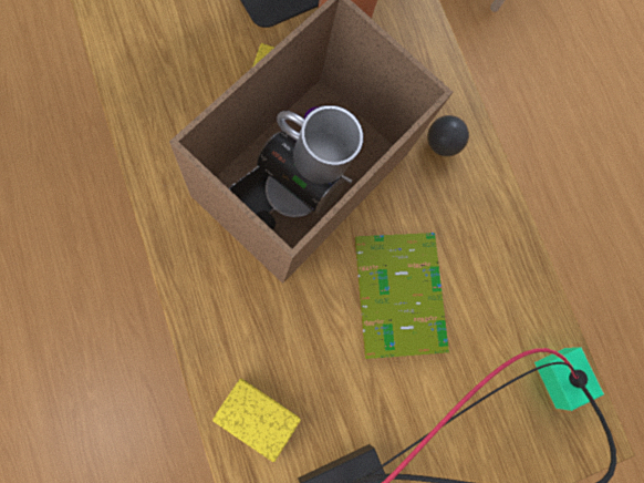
How much distance separates the camera from the can at pixel (291, 177) (cm)?
Answer:
Roughly 78.2 centimeters.
what's the real distance the ball at pixel (447, 135) to the can at pixel (291, 177)
Use cm.
Answer:
Roughly 26.6 centimeters.
Find the distance between the book at pixel (401, 295) and the camera. Use cm.
Answer:
Roughly 85.7 centimeters.
Could you work out the distance between the book at pixel (401, 295) and the surface at (304, 226) (cm)?
Answer:
Roughly 18.4 centimeters.
Is it the sponge at pixel (257, 420) or the surface at (407, 228) that's farther from the camera?
Answer:
The surface at (407, 228).
how far away is the sponge at pixel (257, 420) from the surface at (362, 322)
Use cm.
Answer:
Roughly 21.2 centimeters.
Could you estimate how far the ball at pixel (447, 135) is from the camera (cm)?
Answer:
Roughly 86.6 centimeters.
